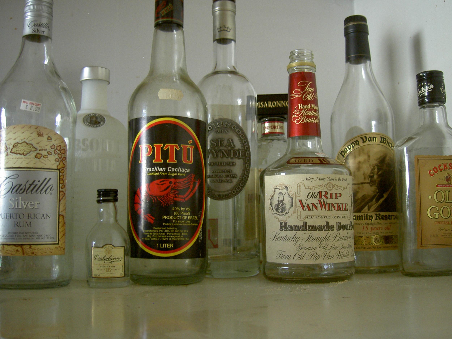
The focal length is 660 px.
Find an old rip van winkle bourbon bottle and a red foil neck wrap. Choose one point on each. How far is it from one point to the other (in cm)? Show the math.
Old rip van winkle bourbon bottle: at (305, 194), depth: about 69.3 cm
Red foil neck wrap: at (303, 105), depth: about 73.6 cm
Gap across the image: about 9.7 cm
Depth gap = 73.6 - 69.3 = 4.3 cm
Distance = sqrt(gap across the image^2 + depth gap^2) = sqrt(9.7^2 + 4.3^2) = 10.6 cm
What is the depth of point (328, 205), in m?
0.697
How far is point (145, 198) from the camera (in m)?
0.688
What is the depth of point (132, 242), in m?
0.697
